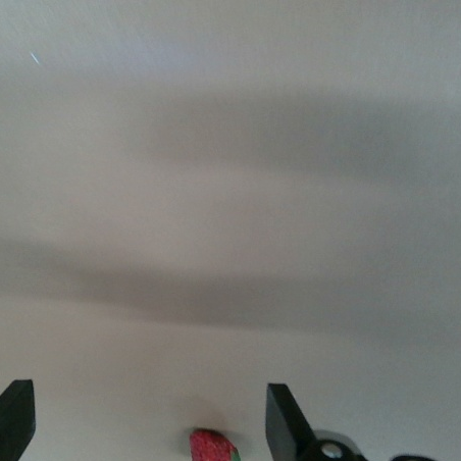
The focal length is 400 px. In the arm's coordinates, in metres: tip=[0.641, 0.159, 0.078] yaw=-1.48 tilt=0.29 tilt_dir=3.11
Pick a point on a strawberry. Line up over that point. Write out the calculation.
Strawberry: at (214, 454)
Where the gripper would land: (165, 293)
Error right in the image ≈ 0.031 m
Error up in the image ≈ -0.118 m
Image right, in the arm's axes = (cos(yaw), sin(yaw)) = (cos(-1.48), sin(-1.48)) = (0.091, -0.996)
Image up, in the arm's axes = (-sin(yaw), cos(yaw)) = (0.996, 0.091)
Move = error right · image right + error up · image up = 0.031 · (0.091, -0.996) + (-0.118) · (0.996, 0.091) = (-0.115, -0.042) m
New position = tip + move = (0.641, 0.159) + (-0.115, -0.042) = (0.526, 0.117) m
Length of the move = √((-0.115)² + (-0.042)²) = 0.122 m
Lined up to begin with (within 0.02 m)? 0.122 ≥ 0.02, so no
